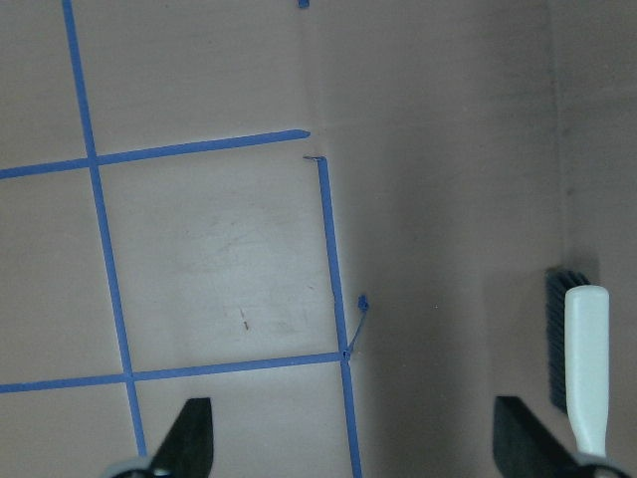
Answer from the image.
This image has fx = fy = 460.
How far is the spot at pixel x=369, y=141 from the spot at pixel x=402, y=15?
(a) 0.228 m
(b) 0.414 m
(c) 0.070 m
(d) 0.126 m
(d)
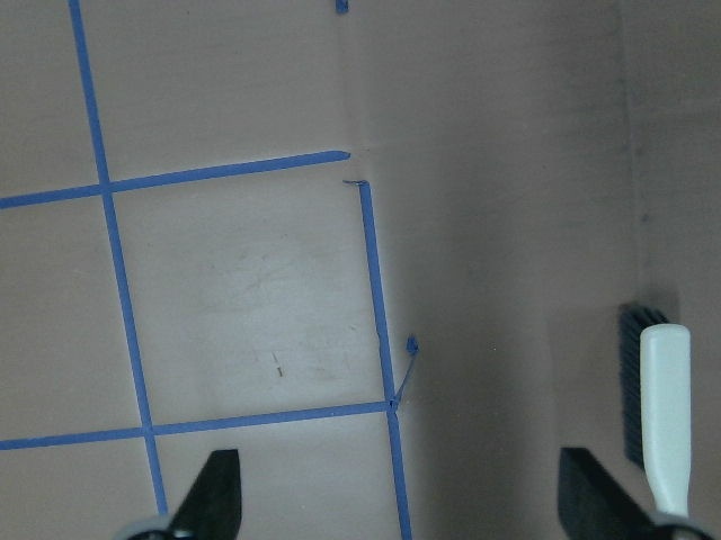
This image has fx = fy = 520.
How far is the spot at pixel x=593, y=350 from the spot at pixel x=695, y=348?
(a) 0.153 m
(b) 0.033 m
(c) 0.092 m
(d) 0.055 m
(c)
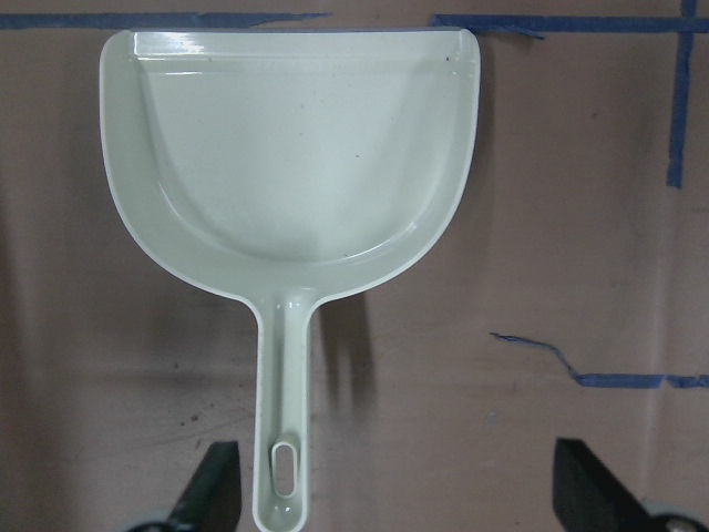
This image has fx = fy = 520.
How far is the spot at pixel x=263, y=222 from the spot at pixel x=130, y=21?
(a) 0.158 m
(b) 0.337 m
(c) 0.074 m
(a)
